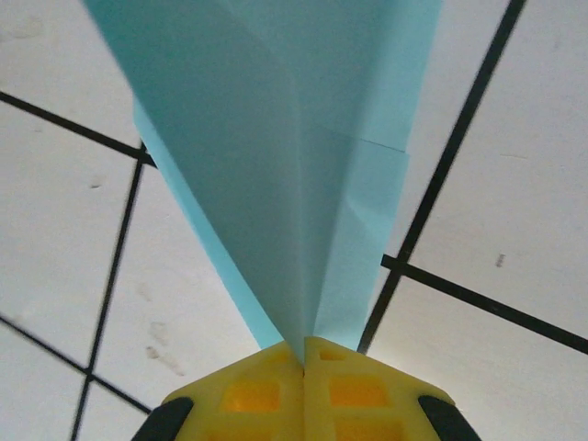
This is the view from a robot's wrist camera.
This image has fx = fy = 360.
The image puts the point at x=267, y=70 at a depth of 4.5 inches.
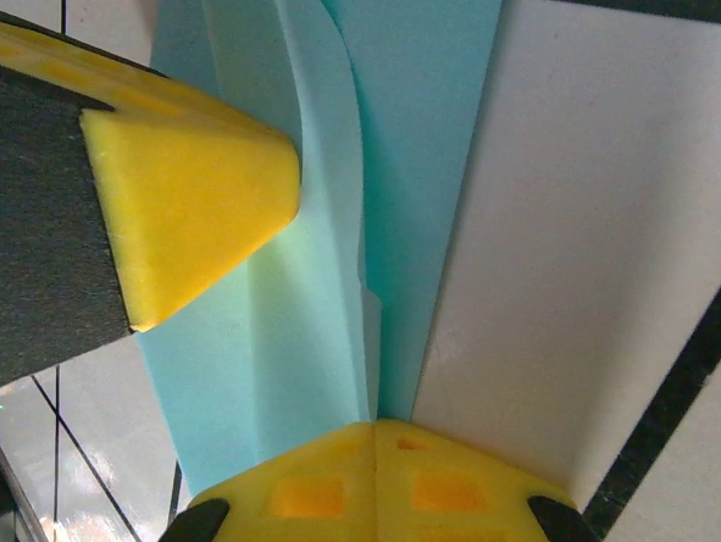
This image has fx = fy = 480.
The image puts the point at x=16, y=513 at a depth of 12.2 inches.
